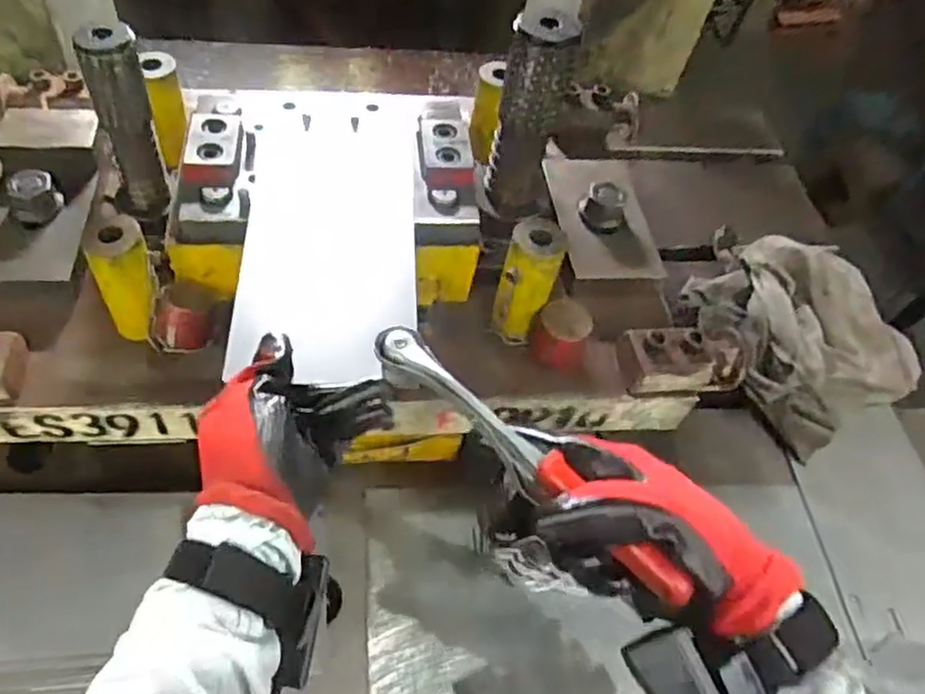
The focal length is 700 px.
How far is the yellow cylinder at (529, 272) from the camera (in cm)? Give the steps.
Edges: (546, 218), (509, 343)
True size ~ 10.1 cm
Size in pixels = sqrt((546 - 509)**2 + (343 - 218)**2) = 130 px
Depth = focal length * true size / size in pixels = 700 * 10.1 / 130 = 54.4 cm
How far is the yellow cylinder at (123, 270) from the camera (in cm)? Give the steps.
Edges: (105, 220), (146, 342)
True size ~ 9.3 cm
Size in pixels = sqrt((146 - 105)**2 + (342 - 220)**2) = 129 px
Depth = focal length * true size / size in pixels = 700 * 9.3 / 129 = 50.5 cm
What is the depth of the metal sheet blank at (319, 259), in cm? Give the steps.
Edges: (321, 133), (321, 386)
True size ~ 18.3 cm
Size in pixels = 386 - 133 = 253 px
Depth = focal length * true size / size in pixels = 700 * 18.3 / 253 = 50.6 cm
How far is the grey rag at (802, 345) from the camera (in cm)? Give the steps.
Edges: (722, 228), (856, 414)
True size ~ 23.4 cm
Size in pixels = sqrt((856 - 722)**2 + (414 - 228)**2) = 229 px
Depth = focal length * true size / size in pixels = 700 * 23.4 / 229 = 71.5 cm
